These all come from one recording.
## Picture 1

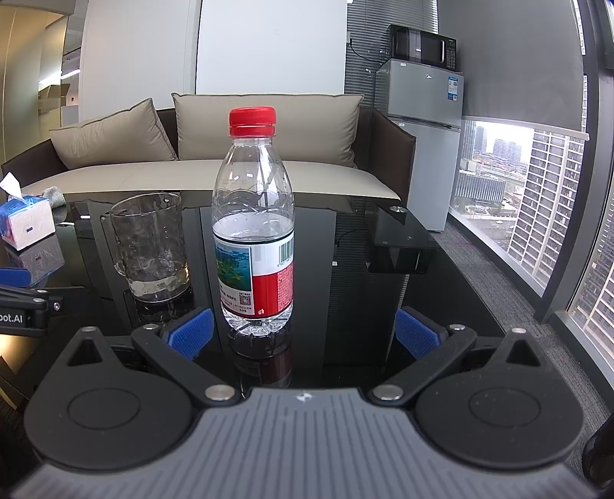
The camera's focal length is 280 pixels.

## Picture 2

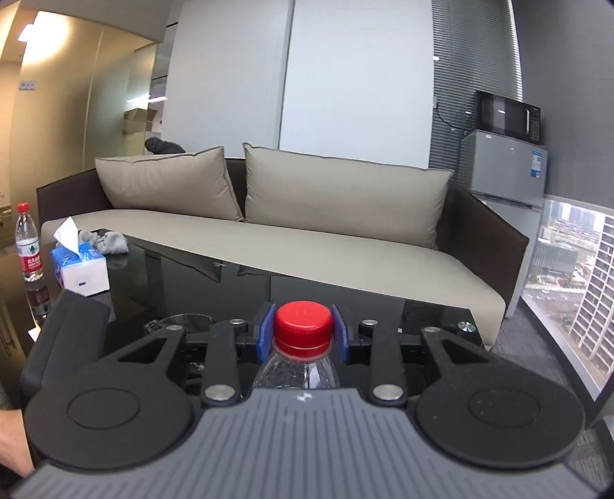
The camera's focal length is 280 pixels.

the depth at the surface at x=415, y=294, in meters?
0.75 meters
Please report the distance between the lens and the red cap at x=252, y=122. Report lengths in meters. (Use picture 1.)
0.20 meters
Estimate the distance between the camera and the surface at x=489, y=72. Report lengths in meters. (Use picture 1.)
1.15 meters
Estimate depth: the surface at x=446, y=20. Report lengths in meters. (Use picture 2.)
1.55 meters
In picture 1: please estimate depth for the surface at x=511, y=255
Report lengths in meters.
1.28 meters
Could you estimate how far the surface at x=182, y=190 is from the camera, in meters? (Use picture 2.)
1.35 meters
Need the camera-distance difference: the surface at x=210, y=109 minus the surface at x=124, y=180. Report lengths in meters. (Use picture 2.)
0.60 meters
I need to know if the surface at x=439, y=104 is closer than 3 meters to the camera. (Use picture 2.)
yes
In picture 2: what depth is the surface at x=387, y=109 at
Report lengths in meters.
1.60 meters
